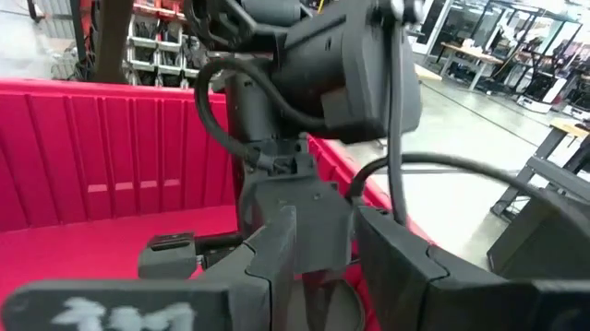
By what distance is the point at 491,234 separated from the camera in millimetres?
2029

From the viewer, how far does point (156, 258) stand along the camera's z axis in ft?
0.644

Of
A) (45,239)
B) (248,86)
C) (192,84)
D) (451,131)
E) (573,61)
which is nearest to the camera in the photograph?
(248,86)

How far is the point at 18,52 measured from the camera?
2.616 metres

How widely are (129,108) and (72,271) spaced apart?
0.209m

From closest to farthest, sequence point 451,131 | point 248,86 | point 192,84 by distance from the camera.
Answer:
point 248,86, point 192,84, point 451,131

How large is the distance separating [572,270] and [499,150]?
7.194ft

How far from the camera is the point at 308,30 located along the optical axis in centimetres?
17.1

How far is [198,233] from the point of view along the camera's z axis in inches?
17.55

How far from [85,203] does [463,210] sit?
2390mm

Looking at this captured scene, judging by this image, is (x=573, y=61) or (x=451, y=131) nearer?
(x=451, y=131)

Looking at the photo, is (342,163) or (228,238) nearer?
(228,238)

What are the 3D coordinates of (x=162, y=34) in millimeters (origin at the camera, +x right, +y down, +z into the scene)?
(-835, -828, 1878)

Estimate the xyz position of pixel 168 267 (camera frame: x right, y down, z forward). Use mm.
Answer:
(-82, 67, 193)

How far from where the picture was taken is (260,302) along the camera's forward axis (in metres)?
0.050

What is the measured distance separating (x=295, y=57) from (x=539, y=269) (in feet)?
6.576

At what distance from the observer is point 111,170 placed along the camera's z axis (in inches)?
15.84

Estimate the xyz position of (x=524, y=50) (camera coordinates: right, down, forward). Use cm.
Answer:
(386.0, -194.0, 495.7)

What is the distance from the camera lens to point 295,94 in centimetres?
17.4

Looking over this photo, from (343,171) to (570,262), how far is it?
1794 millimetres

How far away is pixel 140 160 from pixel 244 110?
0.280m

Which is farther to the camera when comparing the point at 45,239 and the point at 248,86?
the point at 45,239

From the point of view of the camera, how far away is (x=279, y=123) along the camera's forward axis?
196mm
